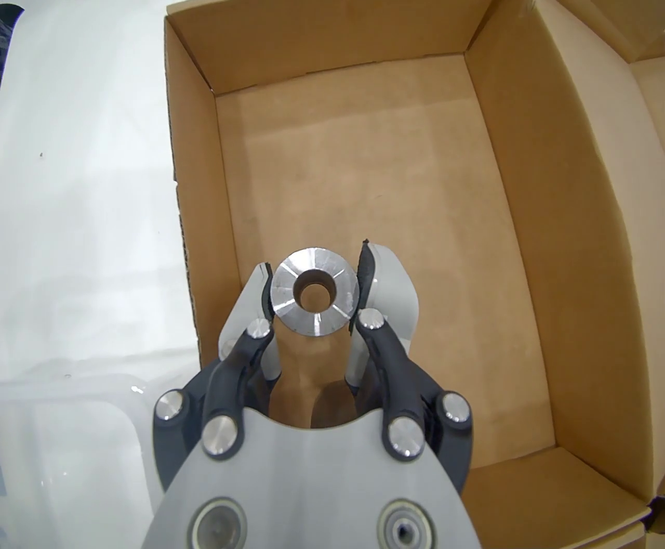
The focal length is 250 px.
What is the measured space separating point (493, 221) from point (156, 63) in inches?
11.74

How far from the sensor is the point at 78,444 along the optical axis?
0.563 ft

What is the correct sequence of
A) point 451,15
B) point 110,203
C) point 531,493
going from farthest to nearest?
point 110,203 → point 451,15 → point 531,493

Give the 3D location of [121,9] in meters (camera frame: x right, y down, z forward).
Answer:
(-0.190, -0.241, 0.203)

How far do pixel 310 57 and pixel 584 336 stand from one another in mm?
251

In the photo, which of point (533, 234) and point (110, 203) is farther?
point (110, 203)

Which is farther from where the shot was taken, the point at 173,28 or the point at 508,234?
the point at 508,234

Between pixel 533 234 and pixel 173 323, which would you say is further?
pixel 173 323

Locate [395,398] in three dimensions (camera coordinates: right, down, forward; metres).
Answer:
(0.019, 0.035, 0.065)

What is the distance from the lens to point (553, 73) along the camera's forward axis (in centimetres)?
11.9

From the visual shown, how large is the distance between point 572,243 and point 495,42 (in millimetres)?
140

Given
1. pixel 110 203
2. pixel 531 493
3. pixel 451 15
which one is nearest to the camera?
pixel 531 493

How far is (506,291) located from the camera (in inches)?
6.58

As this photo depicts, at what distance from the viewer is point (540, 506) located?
4.72 inches

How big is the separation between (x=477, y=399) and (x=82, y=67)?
0.421 metres

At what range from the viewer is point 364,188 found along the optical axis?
177 millimetres

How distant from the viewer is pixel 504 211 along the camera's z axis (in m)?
0.171

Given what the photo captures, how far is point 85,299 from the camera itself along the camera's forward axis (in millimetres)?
181

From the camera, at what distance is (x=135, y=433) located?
17.2cm

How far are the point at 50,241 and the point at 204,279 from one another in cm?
17.3

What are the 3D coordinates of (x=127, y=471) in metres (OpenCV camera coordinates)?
(-0.146, 0.152, 0.169)

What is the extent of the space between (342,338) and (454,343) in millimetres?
77

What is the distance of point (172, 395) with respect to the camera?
0.229ft
